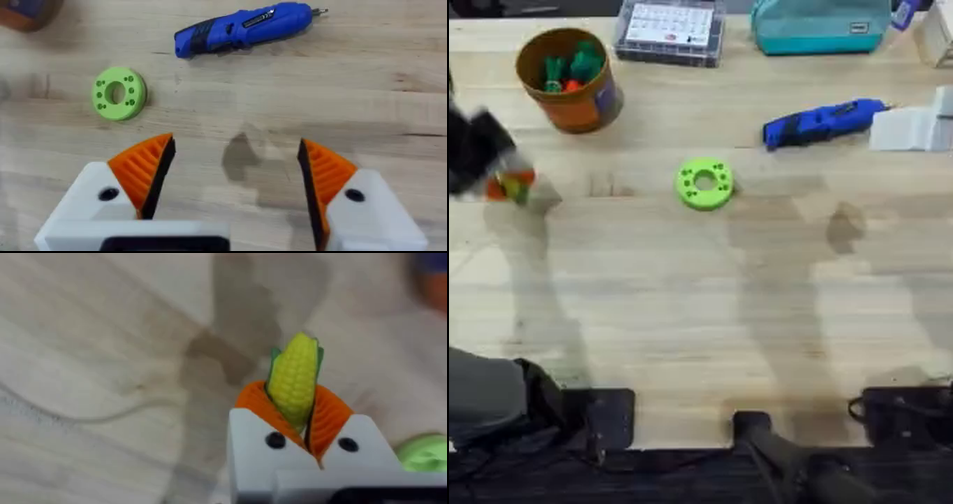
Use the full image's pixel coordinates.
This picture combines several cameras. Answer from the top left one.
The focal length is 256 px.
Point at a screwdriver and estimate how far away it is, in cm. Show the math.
Position in the image: (240, 27)
Edges: (175, 43), (327, 10)
Apparent size = √((327 - 175)² + (43 - 10)²) = 156 px
Actual size ≈ 23.4 cm
Depth = focal length · actual size / apparent size = 256 · 23.4 / 156 = 38.4 cm
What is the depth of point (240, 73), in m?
0.400
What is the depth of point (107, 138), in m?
0.432
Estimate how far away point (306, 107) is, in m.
0.378
